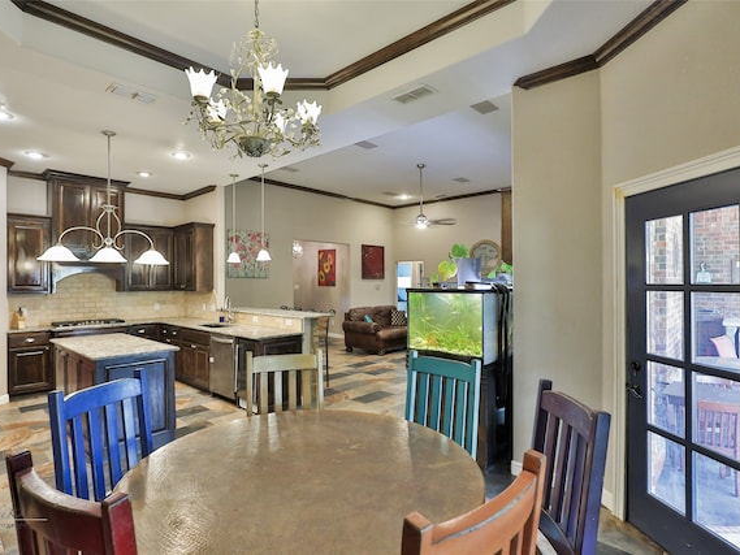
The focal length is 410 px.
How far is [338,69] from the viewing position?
327cm

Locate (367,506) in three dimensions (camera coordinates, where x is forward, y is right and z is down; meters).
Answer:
(1.19, -0.01, 0.66)

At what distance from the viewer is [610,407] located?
2581 millimetres

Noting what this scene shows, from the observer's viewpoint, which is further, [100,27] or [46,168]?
[46,168]

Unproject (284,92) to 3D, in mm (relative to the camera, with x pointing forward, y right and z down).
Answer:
(3422, -726, -1553)

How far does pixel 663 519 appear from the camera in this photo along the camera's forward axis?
2.24 meters

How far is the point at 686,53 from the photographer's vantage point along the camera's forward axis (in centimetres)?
207

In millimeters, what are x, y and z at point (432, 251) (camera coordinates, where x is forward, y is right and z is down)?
(9648, 1446, -608)

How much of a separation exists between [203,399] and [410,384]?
11.7 ft

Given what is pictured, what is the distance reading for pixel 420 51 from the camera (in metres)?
2.86

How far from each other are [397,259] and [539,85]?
7.49 metres

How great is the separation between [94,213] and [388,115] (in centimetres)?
448

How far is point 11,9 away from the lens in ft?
7.38

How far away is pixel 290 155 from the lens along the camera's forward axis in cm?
474

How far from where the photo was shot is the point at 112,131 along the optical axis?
12.3ft

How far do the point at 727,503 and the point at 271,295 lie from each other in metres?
6.52

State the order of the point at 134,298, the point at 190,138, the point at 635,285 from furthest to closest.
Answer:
the point at 134,298
the point at 190,138
the point at 635,285

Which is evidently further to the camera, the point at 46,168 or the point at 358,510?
the point at 46,168

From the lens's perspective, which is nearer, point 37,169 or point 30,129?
point 30,129

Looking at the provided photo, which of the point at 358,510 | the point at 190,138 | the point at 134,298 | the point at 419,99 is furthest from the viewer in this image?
the point at 134,298

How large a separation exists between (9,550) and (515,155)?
3909 millimetres

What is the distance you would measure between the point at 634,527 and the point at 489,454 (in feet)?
3.09

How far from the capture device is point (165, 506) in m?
1.15
